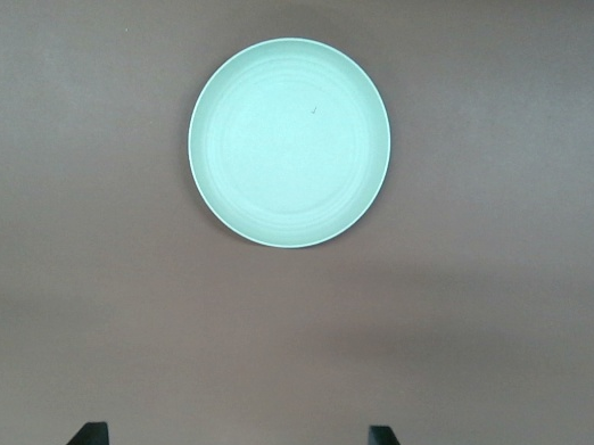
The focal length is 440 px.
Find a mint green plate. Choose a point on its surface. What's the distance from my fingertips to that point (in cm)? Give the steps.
Where the fingertips would meet: pixel (242, 435), depth ≈ 16.4 cm
Mint green plate: pixel (289, 136), depth ≈ 50.5 cm
Forward = object depth - fingertip depth = 50.5 - 16.4 = 34.1 cm
Right of the fingertips ≈ 3.2 cm
Down from the fingertips ≈ -21.9 cm
Distance = √(forward² + right² + down²) = √(34.1² + 3.2² + (-21.9)²) = 40.7 cm
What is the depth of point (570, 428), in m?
0.61
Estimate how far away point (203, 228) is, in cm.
53.7
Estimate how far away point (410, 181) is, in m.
0.53
